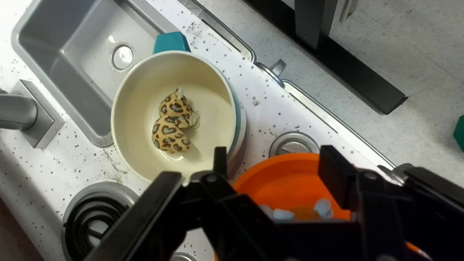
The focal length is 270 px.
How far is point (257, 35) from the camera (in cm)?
91.0
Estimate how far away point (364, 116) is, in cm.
80.2
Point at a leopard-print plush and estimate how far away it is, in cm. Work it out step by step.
Pixel: (178, 115)
Edge pixels: (166, 151), (184, 96)
Size in pixels = √((184 − 166)² + (151 − 96)²) = 58 px
True size ≈ 5.9 cm
Distance = focal length × true size / size in pixels = 270 × 5.9 / 58 = 27.5 cm
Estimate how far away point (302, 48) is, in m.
0.856
